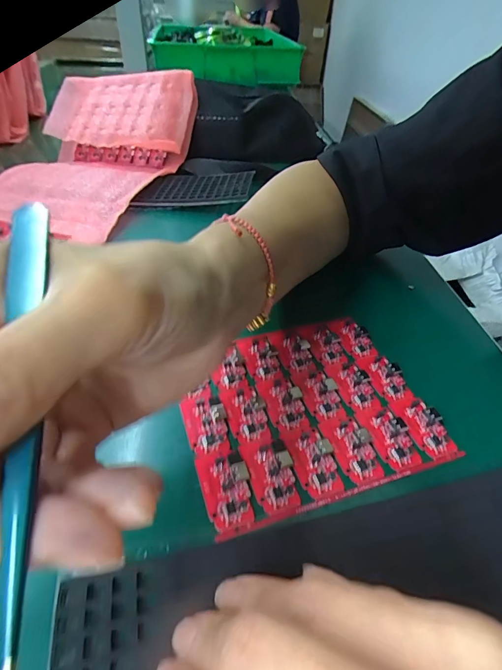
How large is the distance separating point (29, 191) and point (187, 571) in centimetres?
39.2

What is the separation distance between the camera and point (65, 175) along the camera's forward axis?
1.344 ft

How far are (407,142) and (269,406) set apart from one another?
195 mm

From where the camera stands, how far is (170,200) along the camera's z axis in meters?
0.39

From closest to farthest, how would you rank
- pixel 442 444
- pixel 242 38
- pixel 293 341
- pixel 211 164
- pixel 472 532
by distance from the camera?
1. pixel 472 532
2. pixel 442 444
3. pixel 293 341
4. pixel 211 164
5. pixel 242 38

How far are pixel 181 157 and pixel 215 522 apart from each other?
0.42 metres

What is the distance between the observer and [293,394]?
0.21 m

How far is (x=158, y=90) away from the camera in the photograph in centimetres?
46.1

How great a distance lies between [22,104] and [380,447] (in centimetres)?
66.9

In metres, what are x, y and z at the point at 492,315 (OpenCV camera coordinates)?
(0.451, -0.036, 0.706)

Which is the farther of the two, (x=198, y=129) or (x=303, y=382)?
(x=198, y=129)

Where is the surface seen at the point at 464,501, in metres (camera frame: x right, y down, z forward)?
(0.097, 0.075, 0.171)

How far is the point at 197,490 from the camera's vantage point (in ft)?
0.57

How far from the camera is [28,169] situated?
41.9 centimetres

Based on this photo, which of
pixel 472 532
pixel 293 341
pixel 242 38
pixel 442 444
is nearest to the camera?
pixel 472 532

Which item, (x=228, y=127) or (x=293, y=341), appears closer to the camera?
(x=293, y=341)

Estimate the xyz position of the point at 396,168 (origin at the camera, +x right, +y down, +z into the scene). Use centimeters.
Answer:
(9.7, -11.1, 25.2)

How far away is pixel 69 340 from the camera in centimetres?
8.7

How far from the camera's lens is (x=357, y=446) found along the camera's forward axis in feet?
0.64

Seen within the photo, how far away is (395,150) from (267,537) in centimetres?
24.8

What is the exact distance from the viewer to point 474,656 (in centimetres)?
8.0

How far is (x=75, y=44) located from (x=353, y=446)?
1298mm

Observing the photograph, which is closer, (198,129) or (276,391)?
(276,391)
